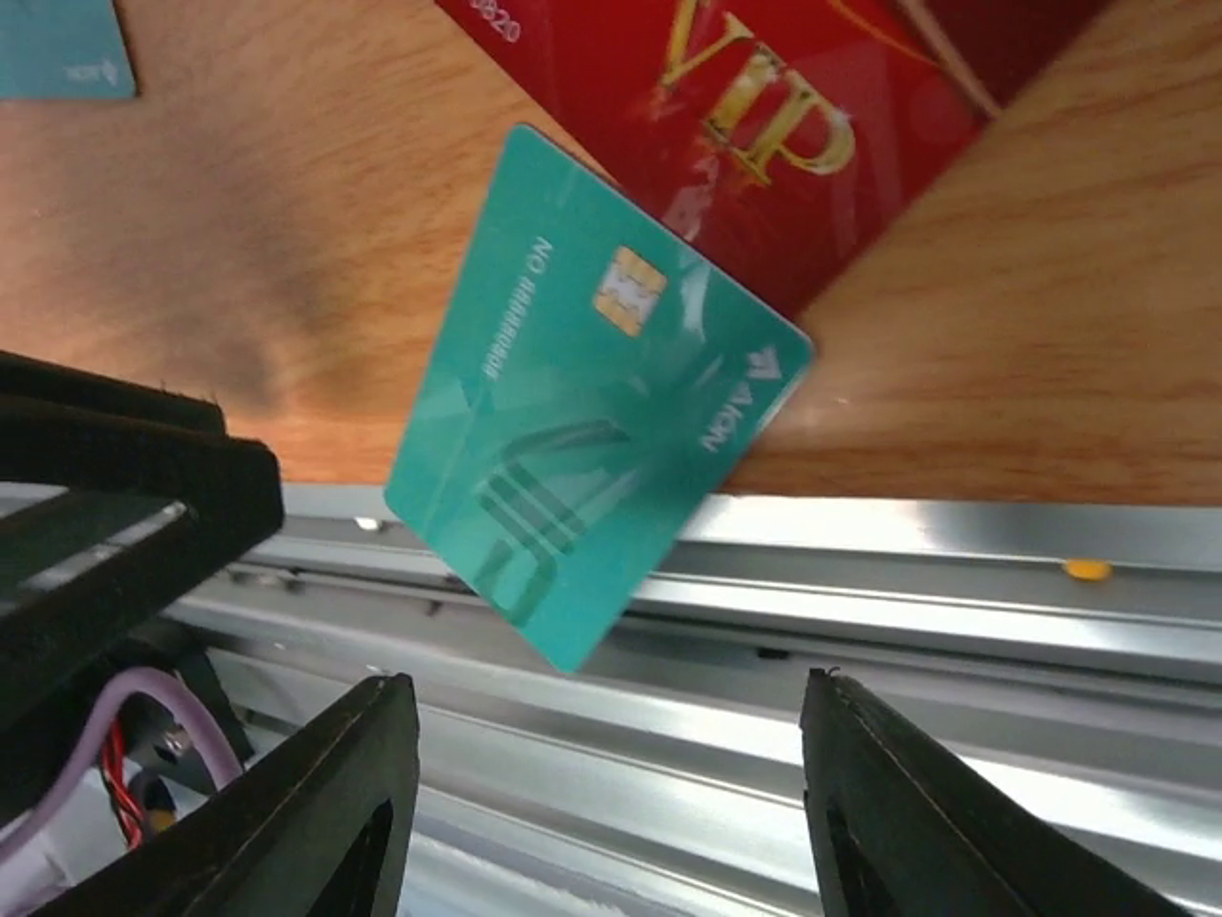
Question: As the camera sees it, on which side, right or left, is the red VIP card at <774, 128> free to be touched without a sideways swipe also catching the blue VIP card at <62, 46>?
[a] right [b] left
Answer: a

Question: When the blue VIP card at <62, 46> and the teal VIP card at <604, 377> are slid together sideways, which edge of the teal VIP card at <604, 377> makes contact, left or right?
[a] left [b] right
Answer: a

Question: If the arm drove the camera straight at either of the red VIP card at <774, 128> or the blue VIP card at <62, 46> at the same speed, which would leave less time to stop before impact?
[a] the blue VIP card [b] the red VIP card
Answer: b

